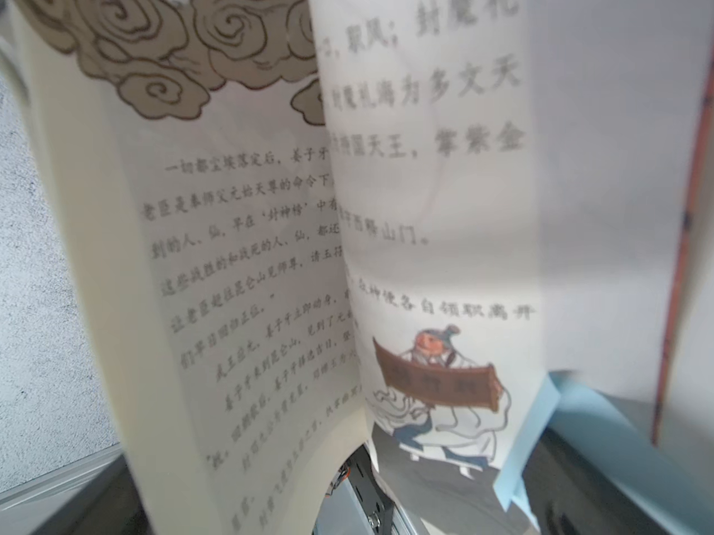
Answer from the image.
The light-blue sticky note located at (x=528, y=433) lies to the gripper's right.
